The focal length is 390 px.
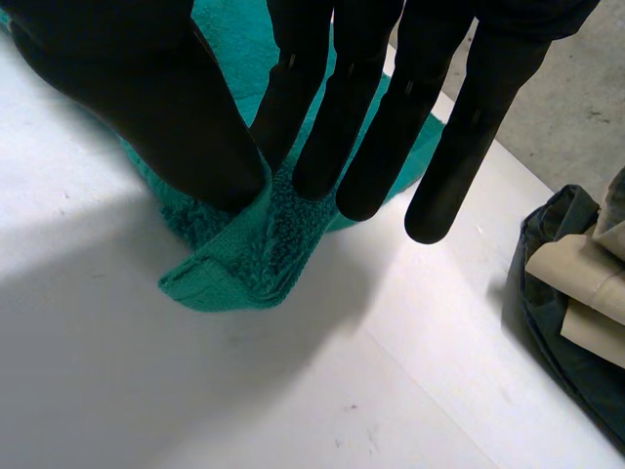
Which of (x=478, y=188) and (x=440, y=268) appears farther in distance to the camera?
(x=478, y=188)

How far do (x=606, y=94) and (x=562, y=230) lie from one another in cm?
38.1

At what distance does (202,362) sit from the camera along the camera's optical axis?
0.378 ft

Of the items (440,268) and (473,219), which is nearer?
(440,268)

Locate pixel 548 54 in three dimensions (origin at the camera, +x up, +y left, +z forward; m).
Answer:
(0.245, -0.331, 0.528)

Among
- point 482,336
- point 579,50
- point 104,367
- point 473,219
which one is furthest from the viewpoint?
point 579,50

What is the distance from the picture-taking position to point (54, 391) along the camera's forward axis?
0.318 ft

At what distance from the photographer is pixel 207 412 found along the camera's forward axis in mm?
107

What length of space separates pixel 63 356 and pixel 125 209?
0.055 metres

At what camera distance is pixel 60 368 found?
0.329 feet

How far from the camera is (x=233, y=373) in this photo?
0.388 ft

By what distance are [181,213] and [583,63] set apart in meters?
0.598

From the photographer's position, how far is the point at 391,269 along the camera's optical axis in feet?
0.645

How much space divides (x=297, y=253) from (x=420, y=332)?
6.9 centimetres

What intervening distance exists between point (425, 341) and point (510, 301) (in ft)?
0.340

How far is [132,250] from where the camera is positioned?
0.131 metres

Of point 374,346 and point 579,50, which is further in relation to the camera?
point 579,50

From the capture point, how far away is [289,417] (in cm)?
11.8

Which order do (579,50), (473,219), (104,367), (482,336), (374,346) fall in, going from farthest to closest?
(579,50), (473,219), (482,336), (374,346), (104,367)

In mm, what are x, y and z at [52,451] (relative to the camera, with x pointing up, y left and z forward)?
(-52, 61, 90)

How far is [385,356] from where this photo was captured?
0.509ft

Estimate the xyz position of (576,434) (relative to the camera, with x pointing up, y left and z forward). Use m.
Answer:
(-0.101, -0.133, 0.190)

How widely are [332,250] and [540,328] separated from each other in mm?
125
